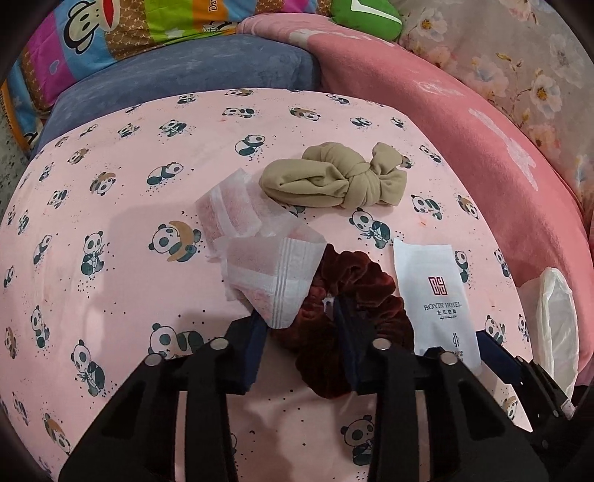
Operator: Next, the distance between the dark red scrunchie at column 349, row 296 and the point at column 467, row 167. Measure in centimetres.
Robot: 37.3 cm
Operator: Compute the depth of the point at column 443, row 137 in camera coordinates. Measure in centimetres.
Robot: 32.2 cm
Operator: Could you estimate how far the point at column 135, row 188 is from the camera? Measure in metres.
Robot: 0.144 m
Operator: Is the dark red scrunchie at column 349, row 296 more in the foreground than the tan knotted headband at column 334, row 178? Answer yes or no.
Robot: Yes
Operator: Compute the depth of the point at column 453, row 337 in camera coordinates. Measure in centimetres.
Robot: 11.6 cm
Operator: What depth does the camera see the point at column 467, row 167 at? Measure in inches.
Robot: 12.2 in
